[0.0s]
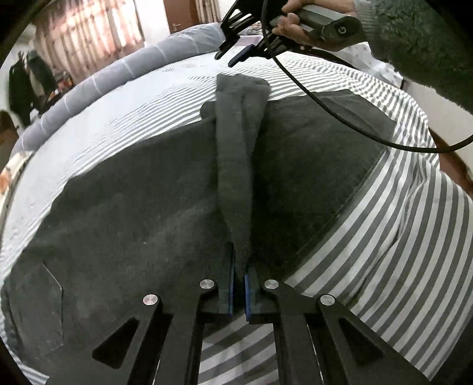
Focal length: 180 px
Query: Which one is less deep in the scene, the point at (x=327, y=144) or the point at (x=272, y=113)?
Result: point at (x=327, y=144)
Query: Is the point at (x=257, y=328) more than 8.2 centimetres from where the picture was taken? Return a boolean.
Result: True
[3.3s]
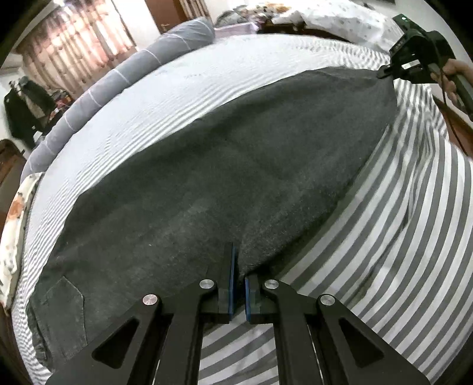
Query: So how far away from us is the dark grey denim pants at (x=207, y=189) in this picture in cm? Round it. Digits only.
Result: 16
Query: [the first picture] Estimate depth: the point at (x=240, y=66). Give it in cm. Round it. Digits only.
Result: 46
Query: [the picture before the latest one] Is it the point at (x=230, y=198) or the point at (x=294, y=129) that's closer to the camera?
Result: point at (x=230, y=198)
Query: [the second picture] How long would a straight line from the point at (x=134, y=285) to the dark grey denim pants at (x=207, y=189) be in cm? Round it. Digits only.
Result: 11
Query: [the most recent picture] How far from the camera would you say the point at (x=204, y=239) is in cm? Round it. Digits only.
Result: 14
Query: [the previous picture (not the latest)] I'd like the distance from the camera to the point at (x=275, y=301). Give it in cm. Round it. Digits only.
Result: 7
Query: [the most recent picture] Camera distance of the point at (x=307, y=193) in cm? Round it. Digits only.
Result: 14
